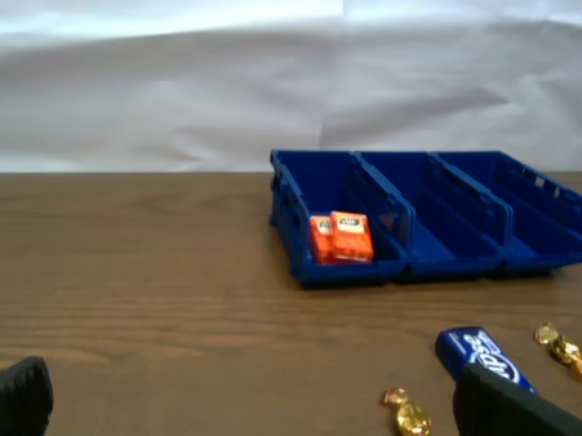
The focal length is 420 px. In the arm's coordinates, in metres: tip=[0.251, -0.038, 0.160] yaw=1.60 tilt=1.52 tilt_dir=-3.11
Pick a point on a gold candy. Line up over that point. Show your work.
Gold candy: pixel (412, 419)
Where the gripper would land: below the picture
Offset right in the picture ≈ 0.111 m
Offset up in the picture ≈ 0.112 m
Picture right, in the arm's axes = (cos(yaw), sin(yaw)) = (cos(1.60), sin(1.60)) = (-0.029, 1.000)
Picture up, in the arm's axes = (-sin(yaw), cos(yaw)) = (-1.000, -0.029)
Move = offset right · picture right + offset up · picture up = 0.111 · (-0.029, 1.000) + 0.112 · (-1.000, -0.029) = (-0.115, 0.108) m
Goal = tip + move = (0.251, -0.038) + (-0.115, 0.108) = (0.136, 0.070) m
Distance to move = √((-0.115)² + 0.108²) = 0.158 m
Lined up before moving (within 0.02 m)? 0.158 ≥ 0.02, so no
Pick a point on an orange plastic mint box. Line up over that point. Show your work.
Orange plastic mint box: pixel (349, 223)
Where the gripper would land: below the picture
Offset right in the picture ≈ 0.090 m
Offset up in the picture ≈ 0.296 m
Picture right, in the arm's axes = (cos(yaw), sin(yaw)) = (cos(1.60), sin(1.60)) = (-0.029, 1.000)
Picture up, in the arm's axes = (-sin(yaw), cos(yaw)) = (-1.000, -0.029)
Move = offset right · picture right + offset up · picture up = 0.090 · (-0.029, 1.000) + 0.296 · (-1.000, -0.029) = (-0.299, 0.081) m
Goal = tip + move = (0.251, -0.038) + (-0.299, 0.081) = (-0.048, 0.043) m
Distance to move = √((-0.299)² + 0.081²) = 0.310 m
Lined up before moving (within 0.02 m)? 0.310 ≥ 0.02, so no
